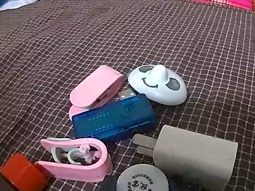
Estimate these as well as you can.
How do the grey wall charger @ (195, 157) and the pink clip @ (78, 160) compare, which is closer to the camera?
The grey wall charger
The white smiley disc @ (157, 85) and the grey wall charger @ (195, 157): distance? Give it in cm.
6.6 cm
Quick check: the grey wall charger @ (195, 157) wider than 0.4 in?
Yep
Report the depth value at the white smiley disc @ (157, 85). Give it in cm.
15.4 cm
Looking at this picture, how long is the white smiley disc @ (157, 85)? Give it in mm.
43 mm
